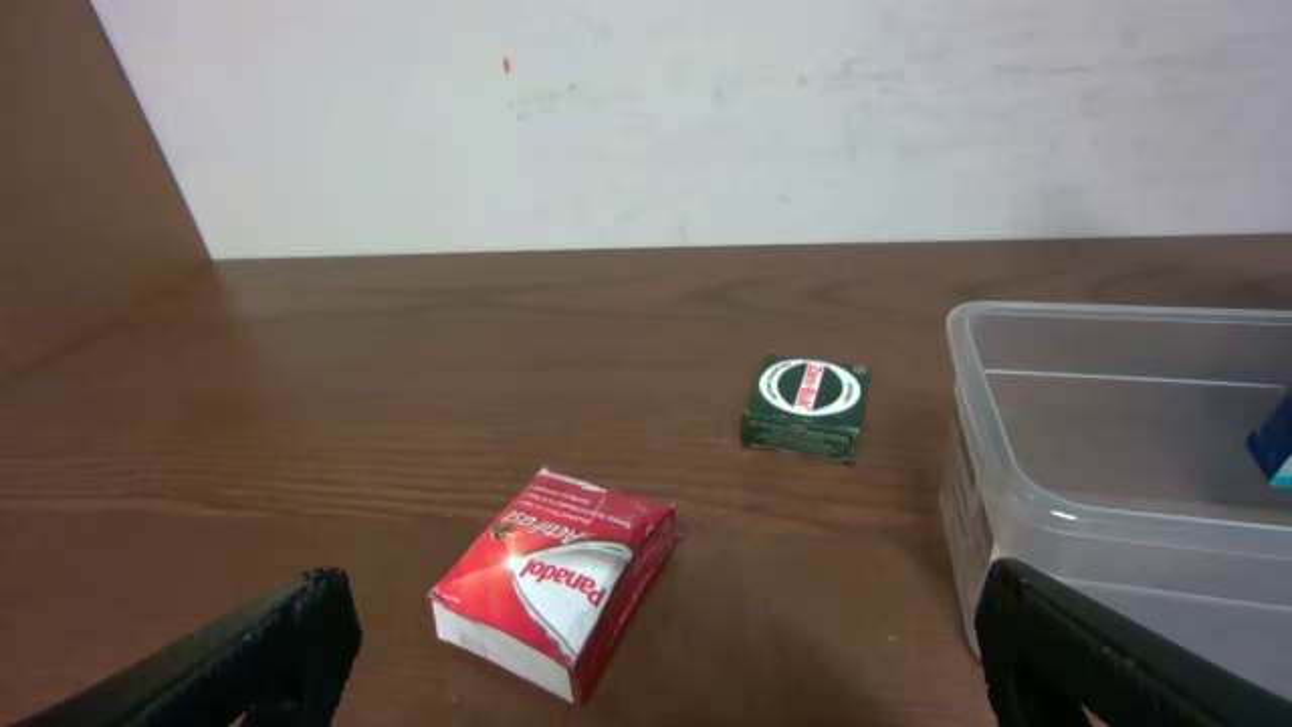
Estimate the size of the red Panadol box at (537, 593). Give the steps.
True size ≈ 8.1 cm
Edge pixels: (498, 662), (599, 488)
Size in pixels = √((599 - 498)² + (662 - 488)²) = 201 px
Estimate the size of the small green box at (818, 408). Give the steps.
True size ≈ 6.0 cm
Edge pixels: (751, 398), (862, 415)
Size in pixels = √((862 - 751)² + (415 - 398)²) = 112 px
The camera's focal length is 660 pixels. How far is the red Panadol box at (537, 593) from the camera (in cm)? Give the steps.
Depth = focal length × true size / size in pixels = 660 × 8.1 / 201 = 26.6 cm
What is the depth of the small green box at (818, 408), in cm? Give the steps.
Depth = focal length × true size / size in pixels = 660 × 6.0 / 112 = 35.4 cm
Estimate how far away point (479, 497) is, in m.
0.355
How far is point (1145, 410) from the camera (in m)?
0.304
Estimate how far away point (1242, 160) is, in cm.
52.0
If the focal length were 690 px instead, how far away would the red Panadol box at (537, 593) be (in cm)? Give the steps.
Depth = focal length × true size / size in pixels = 690 × 8.1 / 201 = 27.8 cm
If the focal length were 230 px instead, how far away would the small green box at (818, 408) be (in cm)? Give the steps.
Depth = focal length × true size / size in pixels = 230 × 6.0 / 112 = 12.3 cm
